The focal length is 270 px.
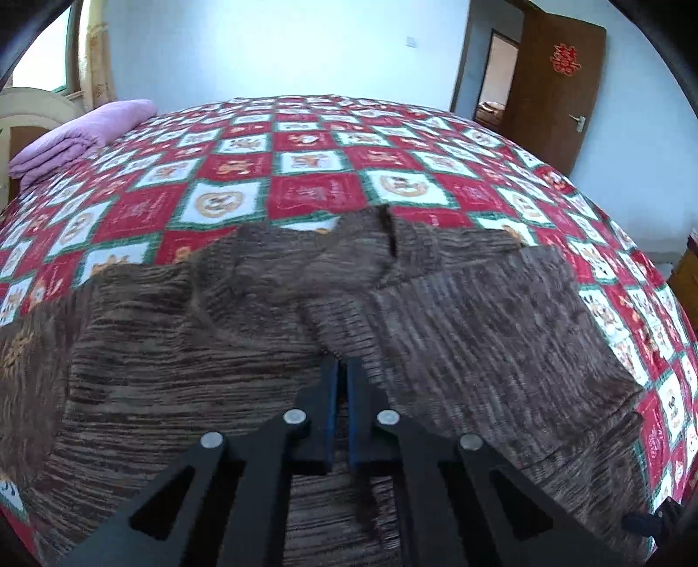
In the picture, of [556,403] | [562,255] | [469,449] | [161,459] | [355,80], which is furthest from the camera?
[355,80]

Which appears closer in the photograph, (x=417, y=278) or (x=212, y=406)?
(x=212, y=406)

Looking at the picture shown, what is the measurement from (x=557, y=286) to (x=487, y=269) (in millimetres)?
69

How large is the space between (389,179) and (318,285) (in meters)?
0.18

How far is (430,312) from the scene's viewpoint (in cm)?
15.3

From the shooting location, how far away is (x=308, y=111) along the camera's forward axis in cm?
57.2

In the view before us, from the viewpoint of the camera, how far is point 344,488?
3.61 inches

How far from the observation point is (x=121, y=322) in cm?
12.3

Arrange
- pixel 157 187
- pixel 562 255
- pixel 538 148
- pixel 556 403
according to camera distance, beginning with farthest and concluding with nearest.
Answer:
pixel 538 148 → pixel 157 187 → pixel 562 255 → pixel 556 403

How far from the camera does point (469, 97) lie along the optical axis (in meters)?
2.80

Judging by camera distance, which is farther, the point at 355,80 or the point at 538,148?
the point at 538,148

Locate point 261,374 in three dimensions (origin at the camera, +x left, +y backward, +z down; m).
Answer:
(0.040, -0.125, 0.039)

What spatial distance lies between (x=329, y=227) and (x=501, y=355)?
16.1cm

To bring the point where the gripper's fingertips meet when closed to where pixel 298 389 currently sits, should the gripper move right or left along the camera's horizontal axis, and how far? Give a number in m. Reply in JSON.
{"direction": "left", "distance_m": 0.020}

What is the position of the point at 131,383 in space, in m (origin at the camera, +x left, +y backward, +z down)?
(0.113, -0.106, 0.047)

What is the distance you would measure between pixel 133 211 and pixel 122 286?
129 millimetres

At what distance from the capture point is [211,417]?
0.349 ft

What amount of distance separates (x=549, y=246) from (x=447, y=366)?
0.549 feet

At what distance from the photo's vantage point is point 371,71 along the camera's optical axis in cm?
138.3

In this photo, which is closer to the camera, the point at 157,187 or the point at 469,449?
the point at 469,449

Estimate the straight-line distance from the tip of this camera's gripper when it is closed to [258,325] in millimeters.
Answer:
51

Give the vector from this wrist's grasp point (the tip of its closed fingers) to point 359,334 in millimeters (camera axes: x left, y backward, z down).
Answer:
(-10, -13, -15)

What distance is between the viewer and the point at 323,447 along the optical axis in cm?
6.7

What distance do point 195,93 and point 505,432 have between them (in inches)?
79.77

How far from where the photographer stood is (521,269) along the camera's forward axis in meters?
0.17

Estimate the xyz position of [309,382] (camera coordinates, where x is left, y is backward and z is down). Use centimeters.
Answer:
(1.5, -12.5, 4.1)

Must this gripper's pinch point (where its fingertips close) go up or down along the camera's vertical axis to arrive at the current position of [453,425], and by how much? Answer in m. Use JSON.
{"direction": "down", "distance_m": 0.027}
